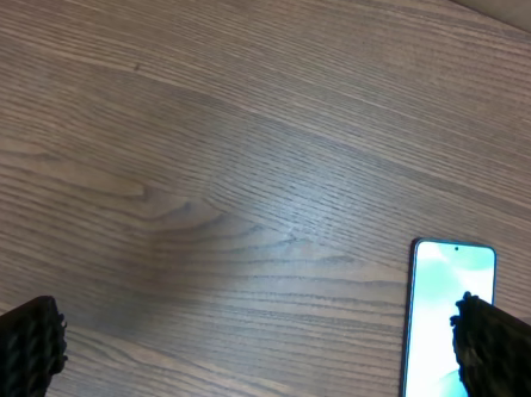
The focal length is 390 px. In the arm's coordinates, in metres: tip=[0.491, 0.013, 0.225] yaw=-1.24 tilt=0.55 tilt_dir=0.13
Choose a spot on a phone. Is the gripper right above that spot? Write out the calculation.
Phone: at (451, 265)
Going straight down, the gripper lands at: (213, 247)
Error right in the image ≈ 0.205 m
Error up in the image ≈ -0.013 m
Image right, in the arm's axes = (cos(yaw), sin(yaw)) = (cos(-1.24), sin(-1.24)) = (0.325, -0.946)
Image up, in the arm's axes = (-sin(yaw), cos(yaw)) = (0.946, 0.325)
Move = error right * image right + error up * image up = 0.205 * (0.325, -0.946) + (-0.013) * (0.946, 0.325) = (0.054, -0.198) m
New position = tip + move = (0.491, 0.013) + (0.054, -0.198) = (0.545, -0.185) m
Length of the move = sqrt(0.054^2 + (-0.198)^2) = 0.205 m
Lined up (within 0.02 m)? 0.205 >= 0.02, so no
